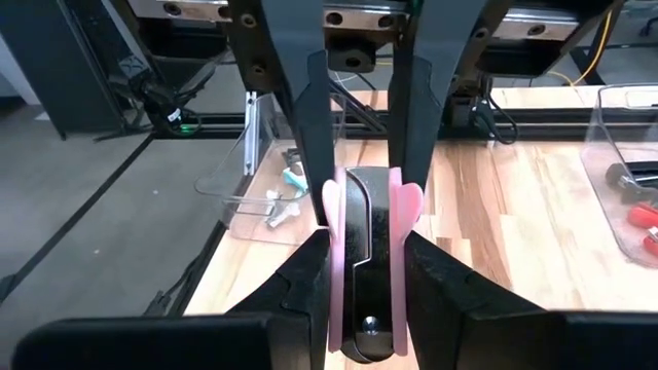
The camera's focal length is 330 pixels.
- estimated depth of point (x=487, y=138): 584 mm.
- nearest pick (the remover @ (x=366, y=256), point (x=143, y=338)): Point (x=143, y=338).
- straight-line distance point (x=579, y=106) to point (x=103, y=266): 1922 mm.
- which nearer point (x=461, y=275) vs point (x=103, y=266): Point (x=461, y=275).
